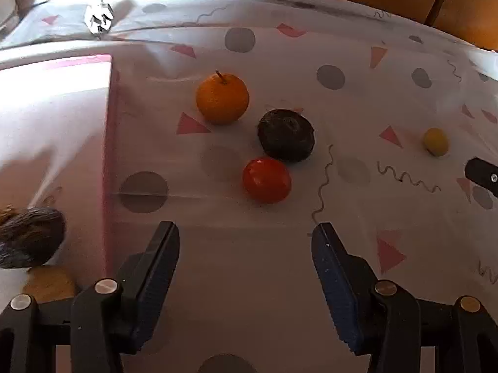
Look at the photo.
Prompt: Tell me the width of the red tomato at (x=267, y=179) in the real world.
A. 1.6 cm
B. 5.9 cm
C. 3.0 cm
D. 11.4 cm
Response: C

Prompt: Give an estimate of the distance between the red tomato at (x=267, y=179) and the dark wrinkled fruit at (x=29, y=239).
A. 3.0 cm
B. 6.4 cm
C. 13.7 cm
Response: C

Prompt: Which one's nearer, the dark wrinkled fruit at (x=29, y=239) or the red tomato at (x=267, y=179)?
A. the dark wrinkled fruit
B. the red tomato
Response: A

